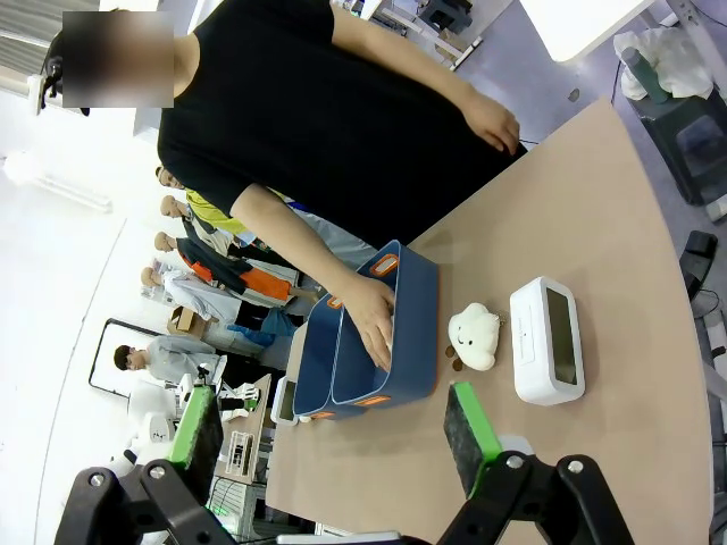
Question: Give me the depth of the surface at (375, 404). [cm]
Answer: It's about 69.0 centimeters away.

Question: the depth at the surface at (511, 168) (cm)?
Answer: It's about 64.6 centimeters away.

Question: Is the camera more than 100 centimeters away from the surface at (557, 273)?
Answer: No.

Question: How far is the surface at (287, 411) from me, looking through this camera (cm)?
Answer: About 108.9 centimeters from the camera.

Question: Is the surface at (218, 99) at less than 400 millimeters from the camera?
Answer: No.

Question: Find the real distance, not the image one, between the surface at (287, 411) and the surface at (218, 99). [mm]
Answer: It's about 812 millimeters.

